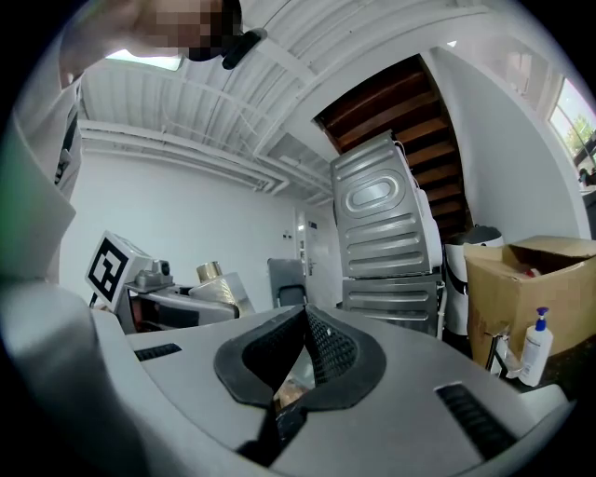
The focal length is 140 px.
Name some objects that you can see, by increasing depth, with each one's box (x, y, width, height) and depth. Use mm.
gold metallic cylinder: [196, 262, 27, 21], 147 mm
stacked metal appliance: [331, 131, 112, 204], 628 mm
gray chair: [267, 259, 40, 48], 1982 mm

